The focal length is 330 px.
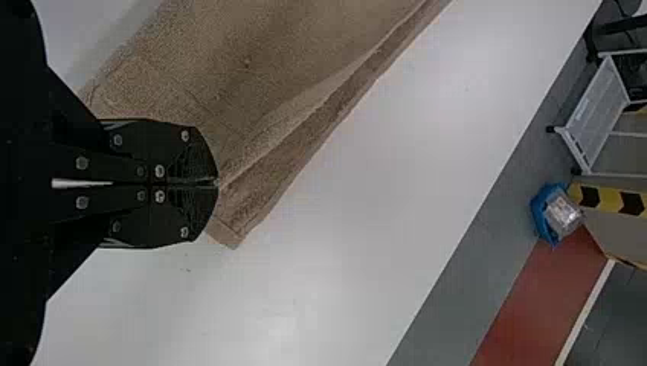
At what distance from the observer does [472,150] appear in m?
0.410

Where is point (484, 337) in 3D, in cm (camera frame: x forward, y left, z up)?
(181.2, -86.0, -86.2)

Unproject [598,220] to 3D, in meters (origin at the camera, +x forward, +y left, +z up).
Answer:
(1.957, -1.613, -0.231)

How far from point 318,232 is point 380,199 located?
79 millimetres

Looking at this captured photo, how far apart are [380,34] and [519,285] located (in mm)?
2029

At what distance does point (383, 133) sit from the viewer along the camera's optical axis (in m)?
0.348

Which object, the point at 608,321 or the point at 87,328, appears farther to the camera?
the point at 608,321

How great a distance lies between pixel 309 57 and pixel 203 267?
0.209 metres

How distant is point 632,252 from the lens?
204.8 centimetres

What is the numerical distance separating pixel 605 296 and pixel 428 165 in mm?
2923

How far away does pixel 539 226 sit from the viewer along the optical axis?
1.841 metres

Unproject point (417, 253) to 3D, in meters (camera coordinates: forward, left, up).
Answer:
(0.393, -0.106, -0.086)

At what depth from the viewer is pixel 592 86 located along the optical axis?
1813 millimetres

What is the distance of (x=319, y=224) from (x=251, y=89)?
143 mm

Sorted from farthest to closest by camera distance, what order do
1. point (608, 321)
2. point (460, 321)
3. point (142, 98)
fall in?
point (608, 321), point (460, 321), point (142, 98)

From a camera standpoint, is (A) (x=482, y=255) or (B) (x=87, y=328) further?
(A) (x=482, y=255)

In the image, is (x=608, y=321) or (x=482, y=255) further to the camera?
(x=608, y=321)

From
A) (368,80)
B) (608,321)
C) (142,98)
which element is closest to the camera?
(142,98)

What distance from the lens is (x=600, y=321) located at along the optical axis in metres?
2.425

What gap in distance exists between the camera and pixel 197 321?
0.289 metres

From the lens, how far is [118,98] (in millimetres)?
242

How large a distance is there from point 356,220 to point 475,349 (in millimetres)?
1856

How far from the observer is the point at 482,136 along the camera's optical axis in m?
0.415
